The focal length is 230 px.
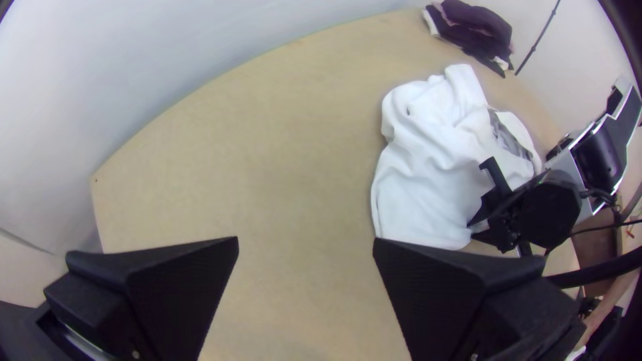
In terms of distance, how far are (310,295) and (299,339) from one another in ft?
0.213

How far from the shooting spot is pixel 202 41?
387 mm

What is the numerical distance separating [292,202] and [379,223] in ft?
0.425

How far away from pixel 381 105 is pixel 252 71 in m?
0.281

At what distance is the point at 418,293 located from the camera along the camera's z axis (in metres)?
0.066

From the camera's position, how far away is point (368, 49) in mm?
472

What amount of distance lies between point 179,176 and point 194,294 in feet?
1.139

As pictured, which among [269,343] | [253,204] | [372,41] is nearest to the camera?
[269,343]

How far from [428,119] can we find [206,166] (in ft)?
1.280

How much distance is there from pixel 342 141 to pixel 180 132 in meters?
0.306

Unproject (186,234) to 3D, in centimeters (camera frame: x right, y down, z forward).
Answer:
(-18.4, 7.7, 32.0)

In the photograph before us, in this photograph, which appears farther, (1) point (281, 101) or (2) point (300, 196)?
(1) point (281, 101)

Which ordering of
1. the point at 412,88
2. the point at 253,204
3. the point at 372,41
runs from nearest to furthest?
the point at 253,204 < the point at 412,88 < the point at 372,41

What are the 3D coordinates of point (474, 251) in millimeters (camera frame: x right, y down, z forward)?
(275, 108, 288)

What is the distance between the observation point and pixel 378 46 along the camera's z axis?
47.7cm

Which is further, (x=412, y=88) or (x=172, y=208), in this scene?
(x=412, y=88)

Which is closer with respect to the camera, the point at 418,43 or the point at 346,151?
the point at 346,151

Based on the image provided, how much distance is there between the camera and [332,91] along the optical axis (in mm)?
416

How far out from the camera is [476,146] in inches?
12.93

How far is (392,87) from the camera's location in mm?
418

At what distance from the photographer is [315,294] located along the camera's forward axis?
28.4 cm

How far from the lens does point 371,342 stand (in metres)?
0.252

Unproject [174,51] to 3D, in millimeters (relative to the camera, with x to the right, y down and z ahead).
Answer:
(-269, -276, 362)
